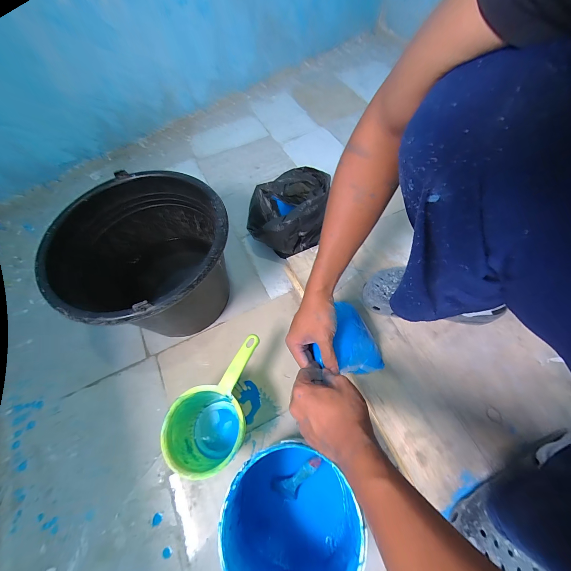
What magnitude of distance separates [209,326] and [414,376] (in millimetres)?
469

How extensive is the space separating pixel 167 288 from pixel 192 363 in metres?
0.23

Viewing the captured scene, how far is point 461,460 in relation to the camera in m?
0.44

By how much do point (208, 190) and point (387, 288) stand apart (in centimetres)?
41.3

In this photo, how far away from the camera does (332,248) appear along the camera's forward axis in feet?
1.24

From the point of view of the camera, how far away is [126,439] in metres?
0.55

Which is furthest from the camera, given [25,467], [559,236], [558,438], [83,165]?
[83,165]

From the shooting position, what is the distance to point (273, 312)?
0.67 meters

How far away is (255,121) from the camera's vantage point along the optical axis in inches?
42.13

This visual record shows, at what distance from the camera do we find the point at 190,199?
0.58 metres

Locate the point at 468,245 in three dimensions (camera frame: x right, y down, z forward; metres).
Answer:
(0.171, -0.037, 0.247)

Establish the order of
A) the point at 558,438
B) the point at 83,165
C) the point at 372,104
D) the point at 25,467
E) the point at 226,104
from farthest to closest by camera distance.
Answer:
the point at 226,104 > the point at 83,165 > the point at 25,467 > the point at 558,438 > the point at 372,104

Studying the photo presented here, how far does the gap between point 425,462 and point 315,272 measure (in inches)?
14.63

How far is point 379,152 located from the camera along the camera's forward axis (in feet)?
1.03

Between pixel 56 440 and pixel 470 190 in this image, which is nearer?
pixel 470 190

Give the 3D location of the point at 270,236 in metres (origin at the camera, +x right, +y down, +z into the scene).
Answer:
(-0.037, -0.121, 0.651)

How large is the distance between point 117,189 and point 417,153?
1.867 ft

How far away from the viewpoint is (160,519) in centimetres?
48.6

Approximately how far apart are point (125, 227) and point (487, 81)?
2.200ft

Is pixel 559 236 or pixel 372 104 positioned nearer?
pixel 559 236

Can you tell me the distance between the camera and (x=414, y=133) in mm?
227

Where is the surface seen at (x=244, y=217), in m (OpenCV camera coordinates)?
(-0.131, -0.216, 0.836)

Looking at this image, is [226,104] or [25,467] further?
[226,104]
